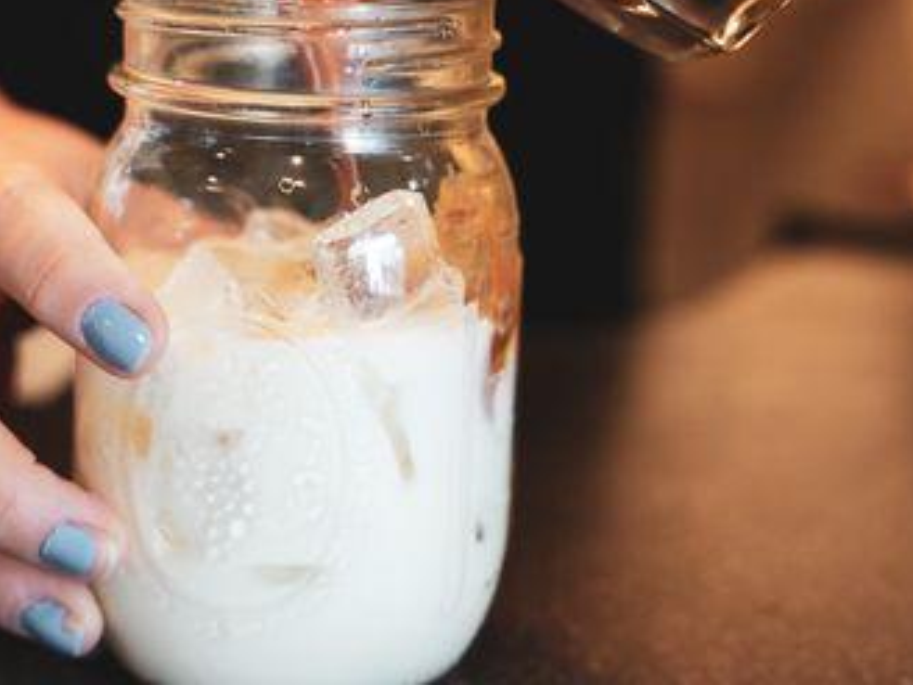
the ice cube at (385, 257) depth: 26.4 inches
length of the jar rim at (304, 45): 2.8 inches
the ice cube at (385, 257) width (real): 1.0 inches
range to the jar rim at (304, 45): 26.3 inches
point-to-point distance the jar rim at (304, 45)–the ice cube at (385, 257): 1.7 inches
